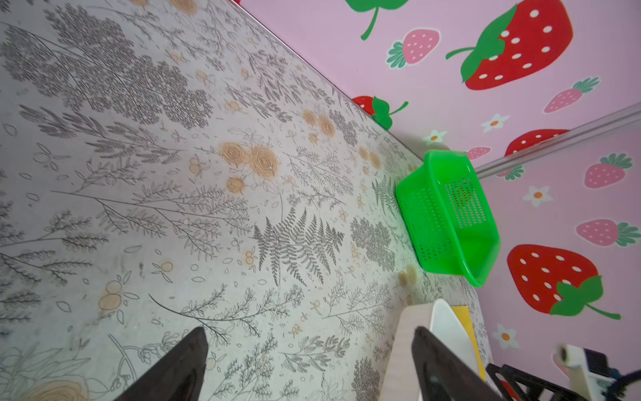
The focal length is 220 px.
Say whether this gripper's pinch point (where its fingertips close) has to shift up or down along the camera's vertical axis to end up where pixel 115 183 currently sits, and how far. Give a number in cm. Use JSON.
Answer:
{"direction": "up", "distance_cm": 7.3}

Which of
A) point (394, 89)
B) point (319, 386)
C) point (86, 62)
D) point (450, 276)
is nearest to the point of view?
point (86, 62)

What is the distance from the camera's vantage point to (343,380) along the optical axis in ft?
0.941

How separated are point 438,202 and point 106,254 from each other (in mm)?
466

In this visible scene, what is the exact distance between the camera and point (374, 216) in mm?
436

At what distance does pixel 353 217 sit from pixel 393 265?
12.7 centimetres

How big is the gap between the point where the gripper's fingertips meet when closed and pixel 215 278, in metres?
0.160

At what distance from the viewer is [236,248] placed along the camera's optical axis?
24.5cm

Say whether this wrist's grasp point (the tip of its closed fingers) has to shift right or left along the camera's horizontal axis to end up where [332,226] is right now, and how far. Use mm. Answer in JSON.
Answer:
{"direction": "right", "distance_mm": 34}

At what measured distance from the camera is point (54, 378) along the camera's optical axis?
145 mm

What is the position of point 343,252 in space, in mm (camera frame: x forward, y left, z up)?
(352, -51, -63)

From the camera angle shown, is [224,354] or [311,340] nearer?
[224,354]

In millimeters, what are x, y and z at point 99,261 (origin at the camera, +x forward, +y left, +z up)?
(174, 165, -37)

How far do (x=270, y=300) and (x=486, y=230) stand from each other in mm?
687

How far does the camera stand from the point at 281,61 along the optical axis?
0.387m

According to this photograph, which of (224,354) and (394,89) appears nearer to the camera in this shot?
(224,354)

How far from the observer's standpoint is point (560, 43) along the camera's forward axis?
440mm

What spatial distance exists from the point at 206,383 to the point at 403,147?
638 millimetres

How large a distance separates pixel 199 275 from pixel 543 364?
85.9cm

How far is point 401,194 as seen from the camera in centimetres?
49.5

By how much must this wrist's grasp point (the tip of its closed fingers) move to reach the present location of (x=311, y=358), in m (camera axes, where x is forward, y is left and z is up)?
(0.172, -0.002, -0.113)

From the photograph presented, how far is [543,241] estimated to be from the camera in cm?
63.9

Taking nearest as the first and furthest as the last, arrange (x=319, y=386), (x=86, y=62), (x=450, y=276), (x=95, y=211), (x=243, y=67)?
(x=95, y=211) → (x=86, y=62) → (x=319, y=386) → (x=243, y=67) → (x=450, y=276)

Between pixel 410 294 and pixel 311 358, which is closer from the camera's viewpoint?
pixel 311 358

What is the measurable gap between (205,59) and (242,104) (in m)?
0.065

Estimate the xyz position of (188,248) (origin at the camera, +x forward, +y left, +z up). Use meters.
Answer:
(0.215, 0.118, -0.034)

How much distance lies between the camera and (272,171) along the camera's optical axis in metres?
0.307
